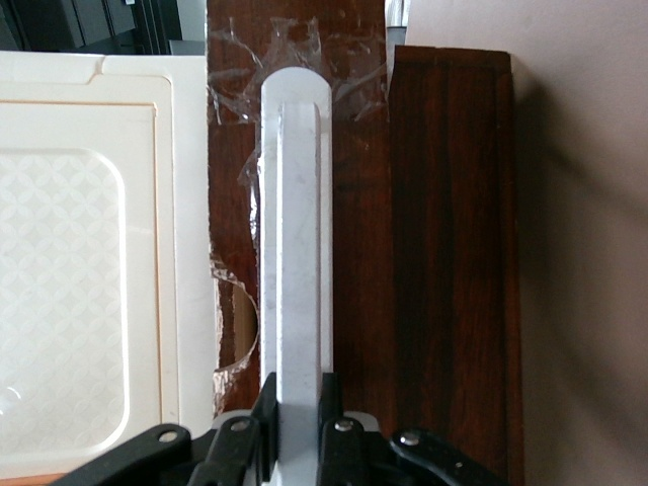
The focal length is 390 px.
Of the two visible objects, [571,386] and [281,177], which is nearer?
[281,177]

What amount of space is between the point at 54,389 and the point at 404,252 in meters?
0.254

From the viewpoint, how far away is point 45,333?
0.261 m

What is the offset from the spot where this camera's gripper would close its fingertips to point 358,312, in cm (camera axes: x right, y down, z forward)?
(2.6, -2.4, 0.9)

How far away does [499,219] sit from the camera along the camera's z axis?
0.278 meters

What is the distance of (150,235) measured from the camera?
268mm

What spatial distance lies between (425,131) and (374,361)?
17.2cm

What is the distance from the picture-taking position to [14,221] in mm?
259

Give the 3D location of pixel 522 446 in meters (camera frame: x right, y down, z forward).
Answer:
(0.140, 0.141, 0.278)

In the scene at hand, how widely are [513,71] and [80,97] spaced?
0.298 meters

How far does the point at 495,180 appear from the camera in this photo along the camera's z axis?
0.278 meters

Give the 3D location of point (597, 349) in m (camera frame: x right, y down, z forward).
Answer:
(0.142, 0.053, 0.205)

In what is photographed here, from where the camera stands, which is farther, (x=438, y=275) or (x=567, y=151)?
(x=438, y=275)

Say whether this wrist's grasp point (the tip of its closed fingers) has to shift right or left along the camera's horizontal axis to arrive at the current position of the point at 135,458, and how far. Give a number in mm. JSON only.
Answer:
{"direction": "left", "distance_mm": 36}

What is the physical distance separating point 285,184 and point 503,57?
0.749ft

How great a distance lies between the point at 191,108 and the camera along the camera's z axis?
26.8 cm

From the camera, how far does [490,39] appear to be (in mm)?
303

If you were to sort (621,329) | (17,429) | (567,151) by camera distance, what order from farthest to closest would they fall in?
(17,429) > (567,151) > (621,329)

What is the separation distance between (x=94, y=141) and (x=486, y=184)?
10.70 inches

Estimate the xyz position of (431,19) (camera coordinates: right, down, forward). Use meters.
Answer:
(0.112, -0.244, 0.416)

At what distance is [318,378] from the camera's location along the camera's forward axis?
0.133 meters

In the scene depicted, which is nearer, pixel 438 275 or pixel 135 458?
pixel 135 458

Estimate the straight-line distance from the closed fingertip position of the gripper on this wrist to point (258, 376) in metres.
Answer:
0.018

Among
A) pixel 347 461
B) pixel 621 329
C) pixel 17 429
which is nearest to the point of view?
pixel 347 461

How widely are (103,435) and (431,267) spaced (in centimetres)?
25.2

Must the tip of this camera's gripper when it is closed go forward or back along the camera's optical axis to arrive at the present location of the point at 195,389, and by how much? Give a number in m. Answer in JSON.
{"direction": "forward", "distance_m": 0.107}

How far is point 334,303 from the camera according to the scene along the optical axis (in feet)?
0.565
